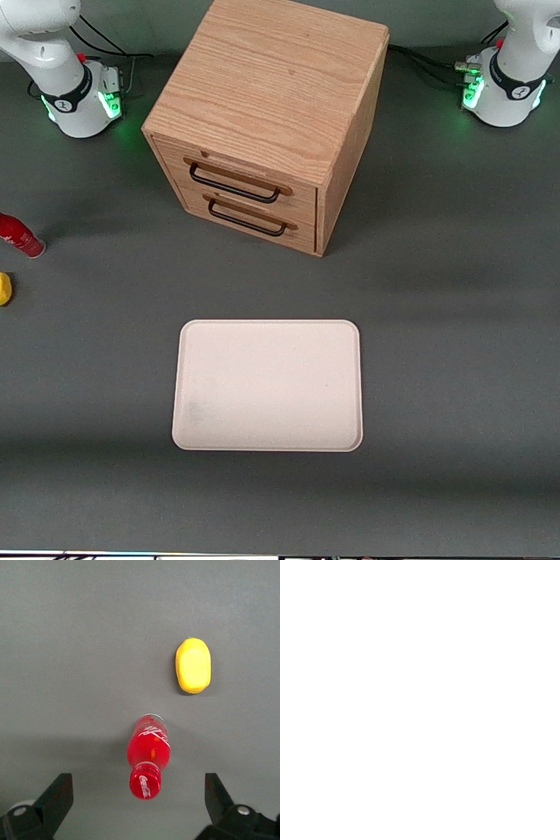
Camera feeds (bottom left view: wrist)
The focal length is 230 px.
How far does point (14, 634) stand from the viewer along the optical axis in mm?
364

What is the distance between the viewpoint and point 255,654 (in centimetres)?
34.9

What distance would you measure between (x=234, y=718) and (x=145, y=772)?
231 millimetres

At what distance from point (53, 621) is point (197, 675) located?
238 mm

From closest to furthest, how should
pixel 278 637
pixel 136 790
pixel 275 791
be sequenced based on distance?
pixel 136 790, pixel 278 637, pixel 275 791

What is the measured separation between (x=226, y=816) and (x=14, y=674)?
1.251 feet

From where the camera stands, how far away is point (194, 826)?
39.6 centimetres

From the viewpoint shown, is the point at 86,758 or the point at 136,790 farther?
the point at 86,758

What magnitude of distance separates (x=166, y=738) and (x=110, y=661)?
15.8cm

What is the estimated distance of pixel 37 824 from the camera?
0.086m

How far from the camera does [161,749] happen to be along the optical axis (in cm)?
24.4

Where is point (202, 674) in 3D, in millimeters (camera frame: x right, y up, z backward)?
(91, 37, -320)

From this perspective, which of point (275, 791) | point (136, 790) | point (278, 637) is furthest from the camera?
point (275, 791)

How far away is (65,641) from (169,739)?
231mm

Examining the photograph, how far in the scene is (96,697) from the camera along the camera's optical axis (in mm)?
372

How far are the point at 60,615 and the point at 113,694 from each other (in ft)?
0.487

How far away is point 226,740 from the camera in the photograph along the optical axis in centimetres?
37.1

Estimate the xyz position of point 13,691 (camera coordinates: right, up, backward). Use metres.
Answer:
(-0.207, 0.014, -0.377)

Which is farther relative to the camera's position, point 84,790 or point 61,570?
point 84,790

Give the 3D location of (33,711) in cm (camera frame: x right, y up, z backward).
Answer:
(-17.6, -1.9, -38.0)

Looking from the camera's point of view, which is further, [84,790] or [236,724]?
[84,790]

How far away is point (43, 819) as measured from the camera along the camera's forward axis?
106 millimetres

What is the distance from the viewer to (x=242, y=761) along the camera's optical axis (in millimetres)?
375
